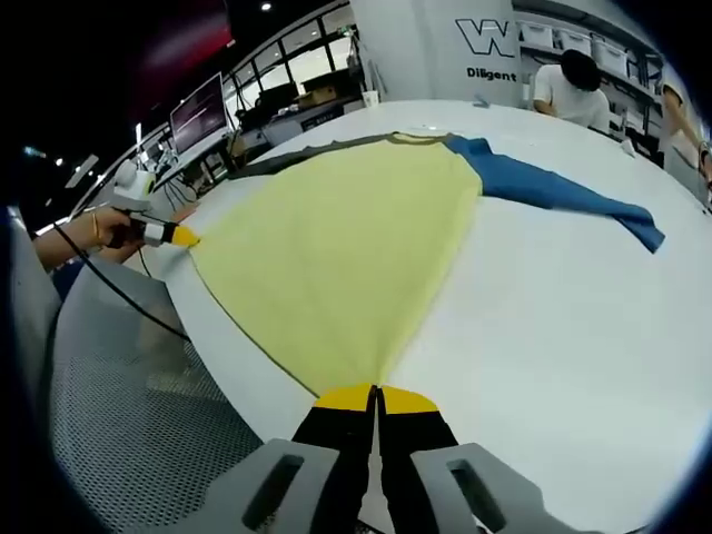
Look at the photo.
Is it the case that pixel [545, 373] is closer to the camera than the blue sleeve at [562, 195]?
yes
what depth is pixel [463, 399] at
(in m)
I'd say 0.110 metres.
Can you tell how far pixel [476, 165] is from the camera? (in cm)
Close to 26.9 centimetres.
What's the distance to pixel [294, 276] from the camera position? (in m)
It's about 0.201 metres away.
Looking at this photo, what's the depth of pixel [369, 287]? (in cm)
Around 17.4 centimetres.
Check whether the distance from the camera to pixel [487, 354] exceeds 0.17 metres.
no
